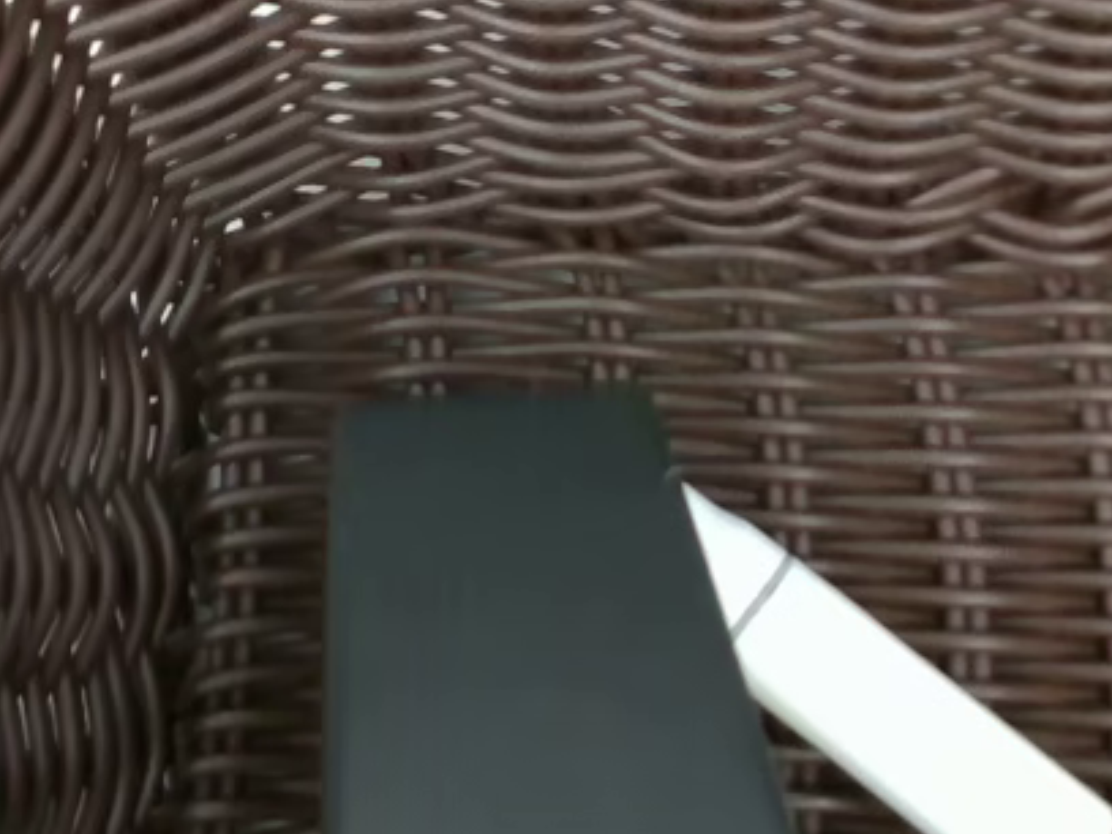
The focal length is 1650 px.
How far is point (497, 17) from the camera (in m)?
0.187
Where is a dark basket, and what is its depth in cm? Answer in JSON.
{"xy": [718, 31], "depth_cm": 18.7}
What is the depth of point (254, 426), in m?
0.214
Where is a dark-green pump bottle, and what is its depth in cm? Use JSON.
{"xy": [538, 685], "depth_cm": 13.0}
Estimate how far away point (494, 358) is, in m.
0.213
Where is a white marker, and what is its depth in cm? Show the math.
Position in the image: (908, 726)
Endpoints: (861, 787), (949, 678)
Span in the image = √((949 − 861)² + (787 − 678)²) = 140 px
Actual span ≈ 1.6 cm
Depth = focal length × actual span ÷ span in the image = 1650 × 1.6 ÷ 140 = 18.9 cm
